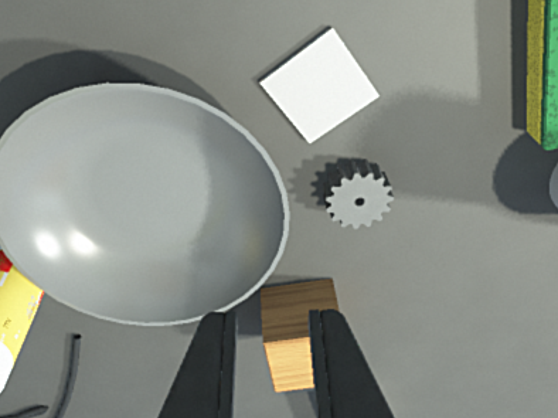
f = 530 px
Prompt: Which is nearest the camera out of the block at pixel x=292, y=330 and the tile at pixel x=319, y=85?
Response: tile

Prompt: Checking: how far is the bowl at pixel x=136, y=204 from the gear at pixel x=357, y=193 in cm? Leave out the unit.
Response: 14.2

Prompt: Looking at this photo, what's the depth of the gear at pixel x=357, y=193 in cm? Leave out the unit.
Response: 33.0

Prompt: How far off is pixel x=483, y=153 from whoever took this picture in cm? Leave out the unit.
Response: 33.9

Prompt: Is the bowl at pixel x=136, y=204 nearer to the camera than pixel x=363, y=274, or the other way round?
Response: bowl at pixel x=136, y=204

